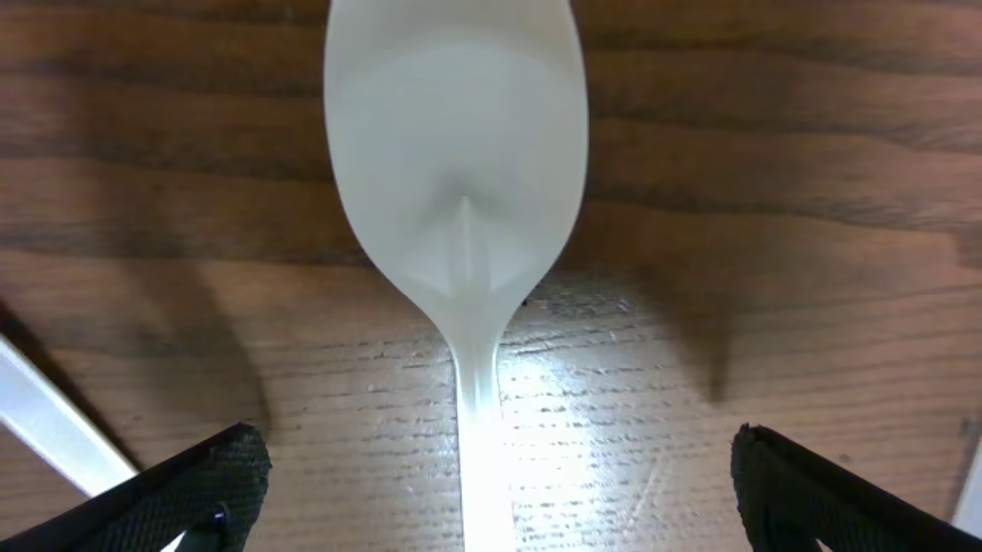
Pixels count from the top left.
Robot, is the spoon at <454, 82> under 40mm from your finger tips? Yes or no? No.
